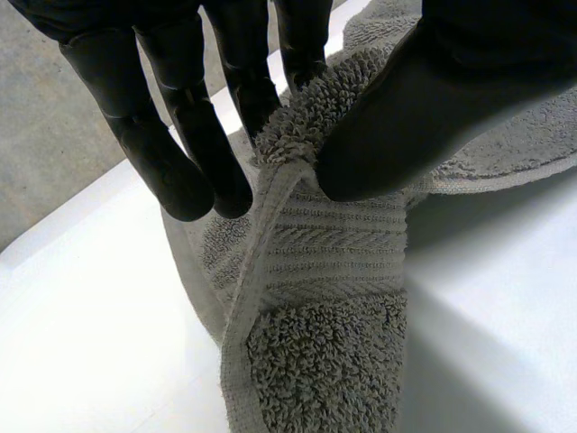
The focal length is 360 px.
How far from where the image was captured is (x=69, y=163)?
59.6 centimetres

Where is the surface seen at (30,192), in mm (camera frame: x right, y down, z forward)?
(-432, -45, 585)

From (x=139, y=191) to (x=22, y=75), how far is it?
0.944ft

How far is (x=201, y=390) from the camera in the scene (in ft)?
0.639

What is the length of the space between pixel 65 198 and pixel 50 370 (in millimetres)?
433

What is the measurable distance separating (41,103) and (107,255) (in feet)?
1.173

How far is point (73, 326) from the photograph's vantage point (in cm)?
29.1

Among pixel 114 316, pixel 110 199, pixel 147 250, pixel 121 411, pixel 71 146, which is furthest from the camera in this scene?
pixel 71 146

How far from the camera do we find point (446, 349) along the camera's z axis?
0.149 metres

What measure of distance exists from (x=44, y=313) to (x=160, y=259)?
0.134m

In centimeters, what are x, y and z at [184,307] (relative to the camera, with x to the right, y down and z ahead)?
(-7.3, 6.1, 24.6)

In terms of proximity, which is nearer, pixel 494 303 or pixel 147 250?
pixel 494 303

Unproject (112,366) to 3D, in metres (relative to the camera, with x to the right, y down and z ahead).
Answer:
(-0.119, 0.099, 0.236)

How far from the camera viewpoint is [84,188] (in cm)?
61.5

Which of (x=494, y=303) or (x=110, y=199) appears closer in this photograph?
(x=494, y=303)

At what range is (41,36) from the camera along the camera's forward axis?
51.9cm

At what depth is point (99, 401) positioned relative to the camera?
0.219 metres

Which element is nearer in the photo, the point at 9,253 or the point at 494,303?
the point at 494,303

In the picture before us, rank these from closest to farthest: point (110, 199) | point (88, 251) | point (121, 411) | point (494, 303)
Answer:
point (494, 303), point (121, 411), point (88, 251), point (110, 199)

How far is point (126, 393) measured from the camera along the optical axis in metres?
0.214

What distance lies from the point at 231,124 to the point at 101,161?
10.91 inches

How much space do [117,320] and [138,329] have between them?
0.030 metres

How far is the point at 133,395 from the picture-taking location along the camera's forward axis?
211mm
